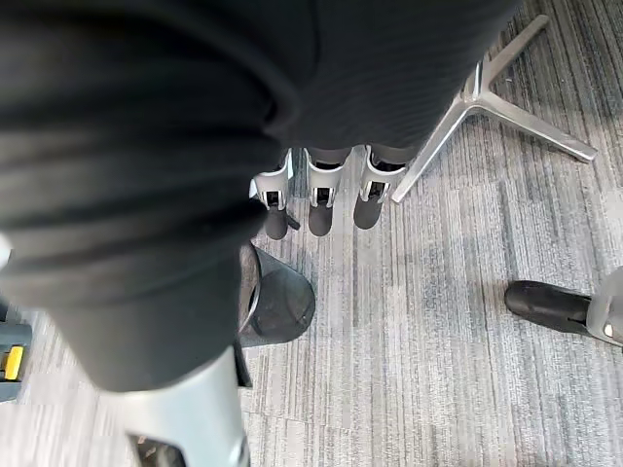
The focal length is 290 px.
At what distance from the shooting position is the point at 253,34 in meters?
0.04

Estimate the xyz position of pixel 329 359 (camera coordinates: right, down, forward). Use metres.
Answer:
(0.057, 0.245, 0.631)

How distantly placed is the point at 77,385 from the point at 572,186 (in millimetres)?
1490

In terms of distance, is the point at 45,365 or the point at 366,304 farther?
the point at 45,365

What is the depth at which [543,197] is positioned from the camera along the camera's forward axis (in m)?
0.52

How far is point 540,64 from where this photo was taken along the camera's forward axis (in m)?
0.57

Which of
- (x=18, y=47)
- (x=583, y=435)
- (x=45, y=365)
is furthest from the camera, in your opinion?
(x=45, y=365)

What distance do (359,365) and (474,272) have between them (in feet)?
0.94

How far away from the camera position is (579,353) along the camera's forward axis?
0.45m

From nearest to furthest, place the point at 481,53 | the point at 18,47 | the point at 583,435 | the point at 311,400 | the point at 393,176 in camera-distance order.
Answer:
the point at 18,47 < the point at 481,53 < the point at 393,176 < the point at 583,435 < the point at 311,400

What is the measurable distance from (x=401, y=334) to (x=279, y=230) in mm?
499

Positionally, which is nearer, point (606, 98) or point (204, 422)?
point (204, 422)

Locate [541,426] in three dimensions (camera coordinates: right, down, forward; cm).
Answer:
(37.4, 28.4, 45.4)

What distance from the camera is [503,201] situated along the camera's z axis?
0.55m

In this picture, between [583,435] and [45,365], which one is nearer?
[583,435]

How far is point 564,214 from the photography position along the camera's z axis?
1.656ft

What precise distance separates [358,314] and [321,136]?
0.59m

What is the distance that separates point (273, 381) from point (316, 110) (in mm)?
710

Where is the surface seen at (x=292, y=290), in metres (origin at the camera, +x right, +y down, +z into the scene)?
(-0.022, 0.096, 0.622)

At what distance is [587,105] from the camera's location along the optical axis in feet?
1.71

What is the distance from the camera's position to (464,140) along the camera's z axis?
60.8cm

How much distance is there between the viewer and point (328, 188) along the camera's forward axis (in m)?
0.15

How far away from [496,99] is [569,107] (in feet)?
0.44
